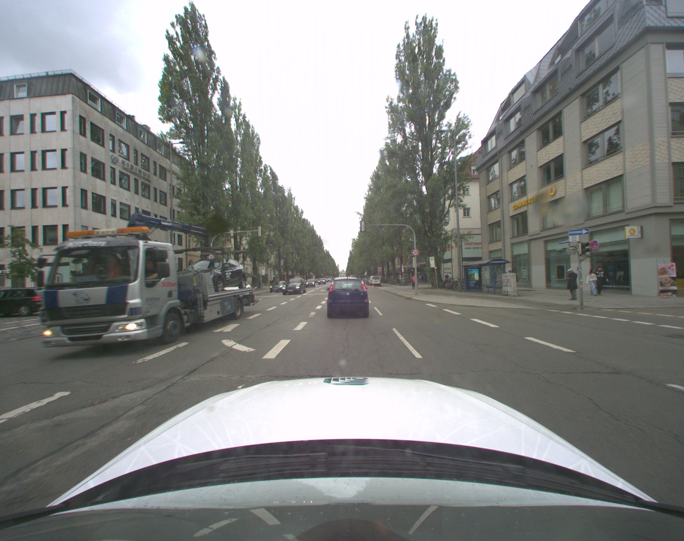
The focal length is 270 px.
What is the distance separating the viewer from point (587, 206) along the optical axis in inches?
764

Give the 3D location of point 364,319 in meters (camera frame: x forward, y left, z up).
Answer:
(10.14, -0.83, -1.82)

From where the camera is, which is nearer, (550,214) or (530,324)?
(530,324)

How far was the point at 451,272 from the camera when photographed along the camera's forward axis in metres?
42.9

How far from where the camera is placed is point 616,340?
20.4ft

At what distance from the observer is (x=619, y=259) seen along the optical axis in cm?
2047

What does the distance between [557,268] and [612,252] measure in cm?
349

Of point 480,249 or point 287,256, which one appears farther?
point 287,256

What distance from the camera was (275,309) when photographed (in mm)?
14221

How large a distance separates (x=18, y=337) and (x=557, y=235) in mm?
31567

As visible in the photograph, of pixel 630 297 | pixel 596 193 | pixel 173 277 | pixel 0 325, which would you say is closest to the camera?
pixel 173 277

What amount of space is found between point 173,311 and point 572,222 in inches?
1027

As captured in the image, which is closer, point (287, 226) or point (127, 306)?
point (127, 306)

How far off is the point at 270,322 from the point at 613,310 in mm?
14355

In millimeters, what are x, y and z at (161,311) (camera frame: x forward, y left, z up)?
(6559, 4402, -983)

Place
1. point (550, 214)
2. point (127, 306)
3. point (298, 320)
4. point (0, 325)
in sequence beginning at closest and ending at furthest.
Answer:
point (127, 306) → point (298, 320) → point (0, 325) → point (550, 214)

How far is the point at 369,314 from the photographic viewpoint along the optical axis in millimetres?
10378

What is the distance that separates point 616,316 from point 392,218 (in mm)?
26945

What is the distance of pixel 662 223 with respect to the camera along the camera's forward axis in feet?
50.1

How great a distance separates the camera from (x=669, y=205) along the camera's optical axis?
15.1 m

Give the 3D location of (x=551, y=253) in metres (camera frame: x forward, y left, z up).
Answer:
(23.61, -18.19, 1.46)

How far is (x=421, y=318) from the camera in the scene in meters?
10.2

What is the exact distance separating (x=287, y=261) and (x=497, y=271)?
5458cm
